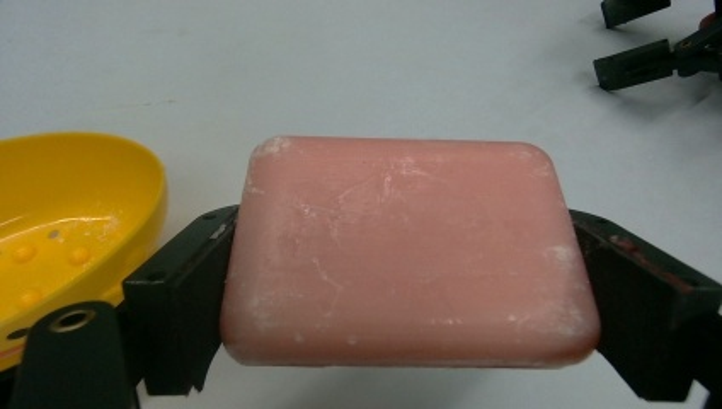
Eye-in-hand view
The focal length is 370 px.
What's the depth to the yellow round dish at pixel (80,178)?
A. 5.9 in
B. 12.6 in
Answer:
A
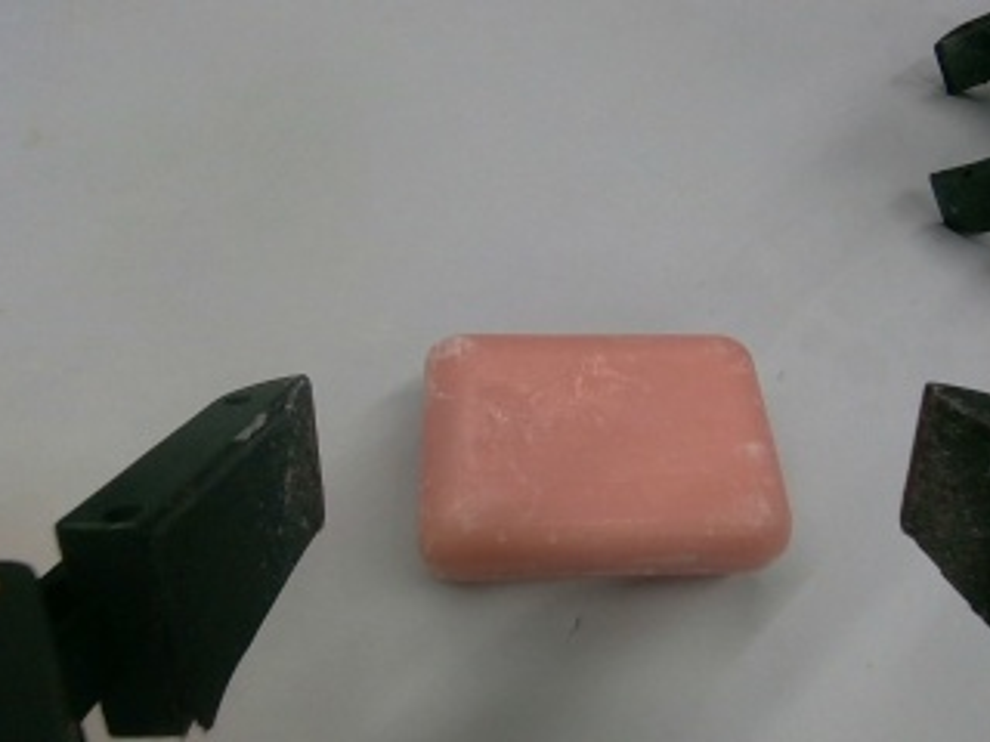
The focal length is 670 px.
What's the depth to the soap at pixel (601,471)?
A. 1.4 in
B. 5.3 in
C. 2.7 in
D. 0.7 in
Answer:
B
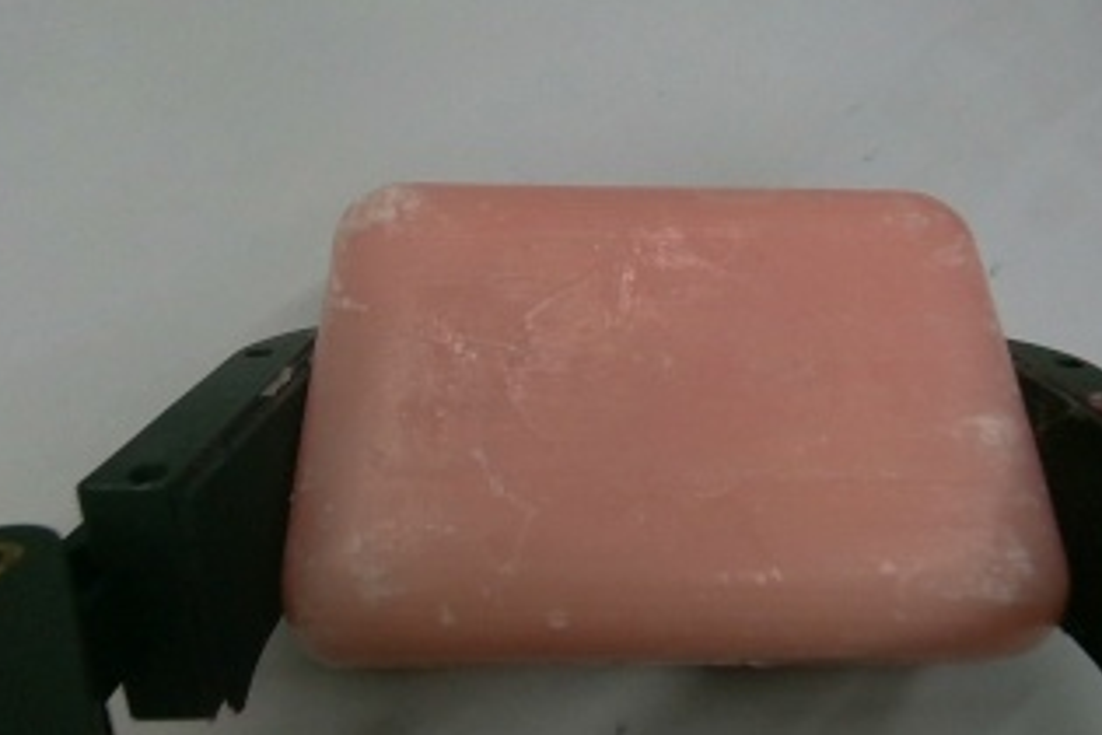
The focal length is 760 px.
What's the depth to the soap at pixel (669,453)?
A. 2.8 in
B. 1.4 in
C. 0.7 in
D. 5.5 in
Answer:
A
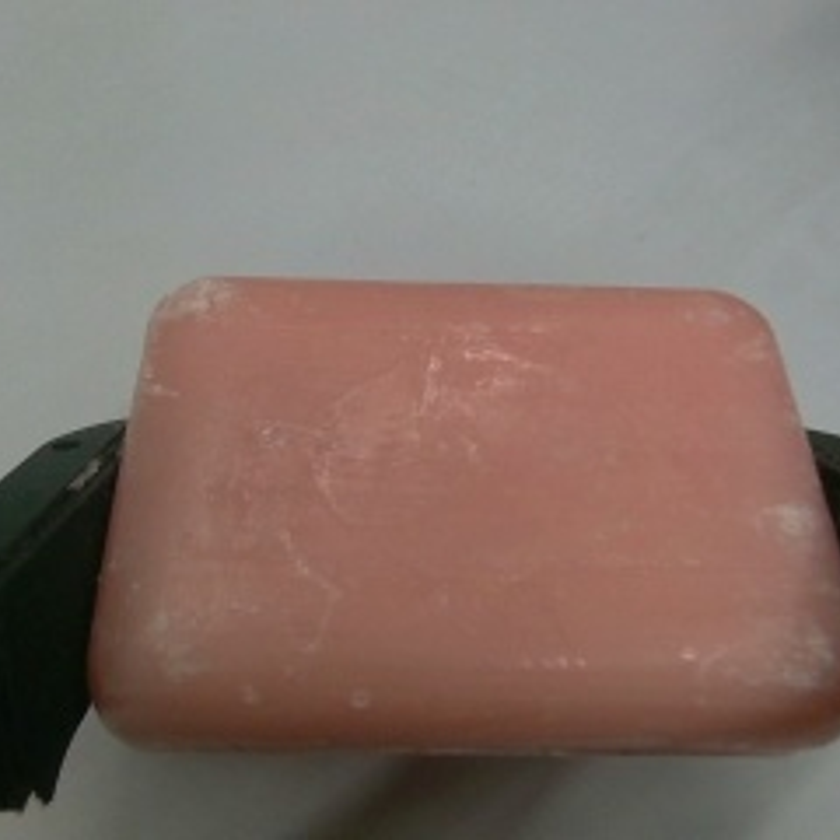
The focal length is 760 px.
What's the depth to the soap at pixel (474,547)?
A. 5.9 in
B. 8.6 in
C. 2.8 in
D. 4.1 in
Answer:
C
